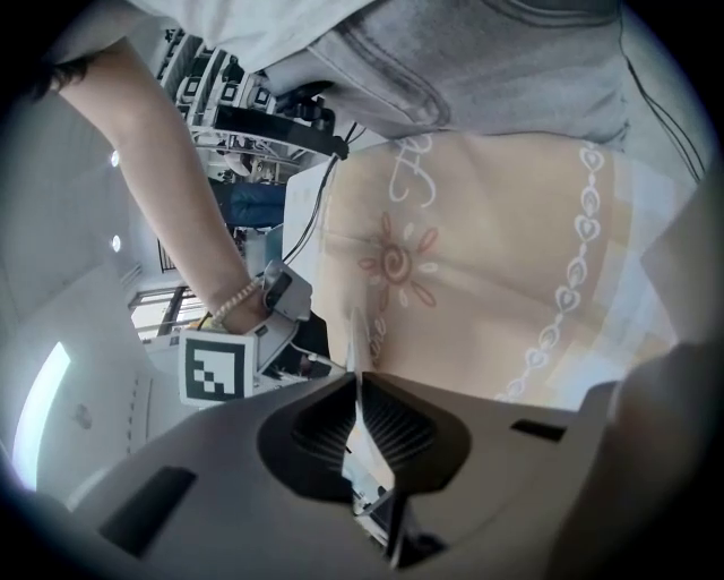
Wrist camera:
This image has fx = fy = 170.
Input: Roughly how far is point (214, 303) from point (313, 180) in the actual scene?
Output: 29.2cm.
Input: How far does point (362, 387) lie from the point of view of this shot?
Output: 8.5cm.
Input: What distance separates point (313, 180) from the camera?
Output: 30.4cm.
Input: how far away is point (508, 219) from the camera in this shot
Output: 8.9cm.
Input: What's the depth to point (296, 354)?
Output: 15.9cm.
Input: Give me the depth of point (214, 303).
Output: 12.9cm.
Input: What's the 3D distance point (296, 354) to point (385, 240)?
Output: 14.5cm.
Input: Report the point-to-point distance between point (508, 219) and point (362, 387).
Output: 14.1cm.
